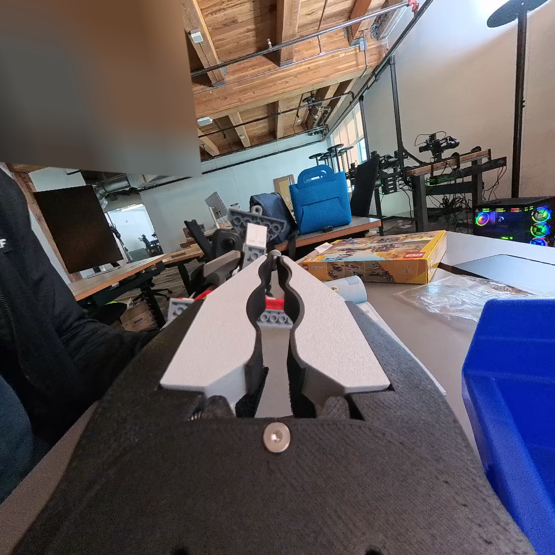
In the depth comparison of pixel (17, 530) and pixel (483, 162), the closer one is pixel (17, 530).
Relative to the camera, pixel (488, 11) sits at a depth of 2.29 m.
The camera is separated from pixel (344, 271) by 0.49 m.
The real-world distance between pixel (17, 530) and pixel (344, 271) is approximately 0.51 m.
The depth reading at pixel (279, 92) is 4.18 m.
